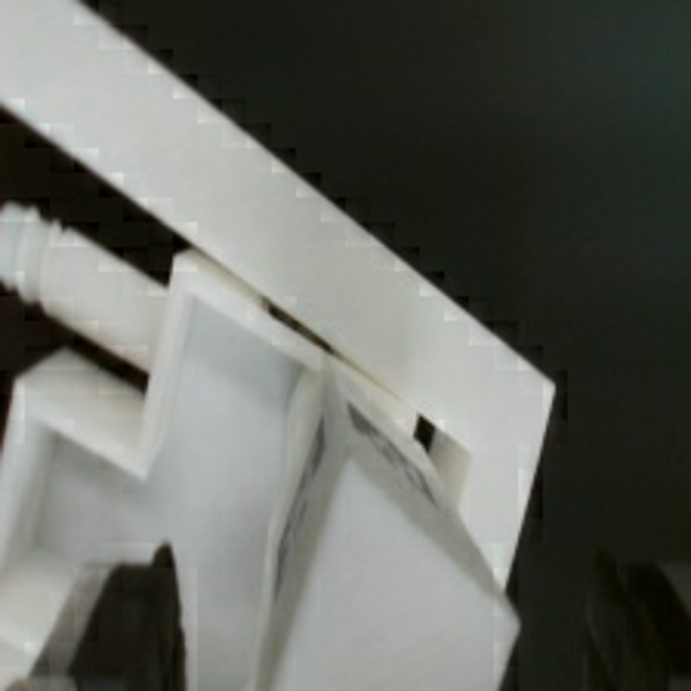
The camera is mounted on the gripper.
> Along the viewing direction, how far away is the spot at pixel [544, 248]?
Close to 16.9 centimetres.
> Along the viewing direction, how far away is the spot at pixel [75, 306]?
Close to 13.3 centimetres.
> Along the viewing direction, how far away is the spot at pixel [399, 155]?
Close to 15.9 centimetres.
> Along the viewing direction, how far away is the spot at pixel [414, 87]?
Close to 15.8 centimetres.
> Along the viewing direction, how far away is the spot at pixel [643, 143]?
Close to 17.2 centimetres.
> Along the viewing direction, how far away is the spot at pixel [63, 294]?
Close to 13.2 centimetres.
